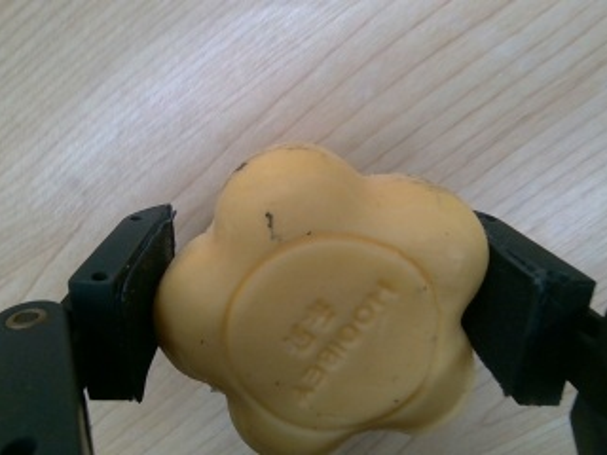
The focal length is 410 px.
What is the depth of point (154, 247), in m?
0.08
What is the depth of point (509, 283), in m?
0.07
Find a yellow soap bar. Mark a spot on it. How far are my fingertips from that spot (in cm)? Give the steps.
Where the fingertips would meet: at (300, 235), depth ≈ 11.2 cm
Yellow soap bar: at (315, 294), depth ≈ 6.0 cm
Ahead = object depth - fingertip depth = 6.0 - 11.2 = -5.2 cm
Right of the fingertips ≈ -0.2 cm
Down from the fingertips ≈ 0.8 cm
Straight-line distance = sqrt(ahead^2 + right^2 + down^2) = sqrt((-5.2)^2 + (-0.2)^2 + 0.8^2) = 5.3 cm
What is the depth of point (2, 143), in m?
0.12
